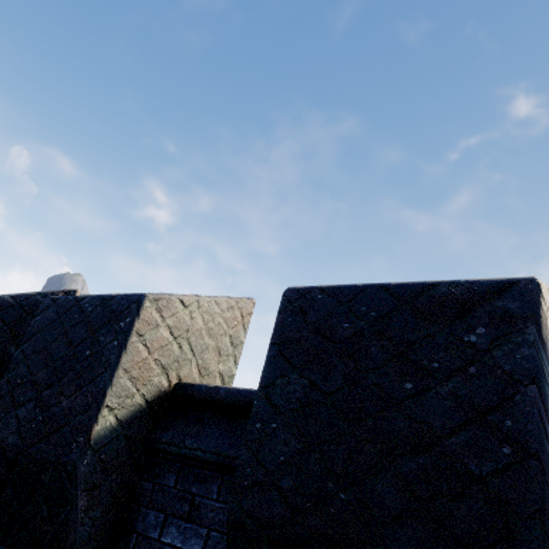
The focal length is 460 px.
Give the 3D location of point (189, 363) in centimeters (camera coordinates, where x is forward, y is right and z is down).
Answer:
(368, -66, 72)

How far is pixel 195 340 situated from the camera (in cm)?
374

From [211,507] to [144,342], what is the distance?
1.19 meters

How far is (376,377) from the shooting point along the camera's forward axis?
6.79 ft

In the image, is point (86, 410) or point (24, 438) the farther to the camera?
point (24, 438)

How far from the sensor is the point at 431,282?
2170mm

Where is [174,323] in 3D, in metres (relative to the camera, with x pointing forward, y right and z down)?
(3.57, -0.76, 0.39)

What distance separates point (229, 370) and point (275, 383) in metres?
1.76

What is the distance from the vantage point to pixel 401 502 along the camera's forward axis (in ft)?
5.80

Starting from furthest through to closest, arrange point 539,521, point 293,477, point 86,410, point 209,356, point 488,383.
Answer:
point 209,356, point 86,410, point 293,477, point 488,383, point 539,521

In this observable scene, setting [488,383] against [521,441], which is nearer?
[521,441]

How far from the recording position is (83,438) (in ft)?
9.73

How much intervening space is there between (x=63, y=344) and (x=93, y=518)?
4.18ft

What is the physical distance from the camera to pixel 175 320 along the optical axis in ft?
11.8

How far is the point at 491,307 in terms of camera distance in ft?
6.33

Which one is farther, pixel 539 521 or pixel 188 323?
pixel 188 323

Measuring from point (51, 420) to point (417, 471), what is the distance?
8.32 feet

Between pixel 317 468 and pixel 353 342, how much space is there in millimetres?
597

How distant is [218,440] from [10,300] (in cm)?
357

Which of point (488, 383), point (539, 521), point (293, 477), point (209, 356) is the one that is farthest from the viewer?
point (209, 356)

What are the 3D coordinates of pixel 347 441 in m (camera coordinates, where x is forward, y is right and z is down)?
(2.00, 0.33, 0.75)

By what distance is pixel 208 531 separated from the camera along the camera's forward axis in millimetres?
2765

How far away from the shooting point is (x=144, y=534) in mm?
3009
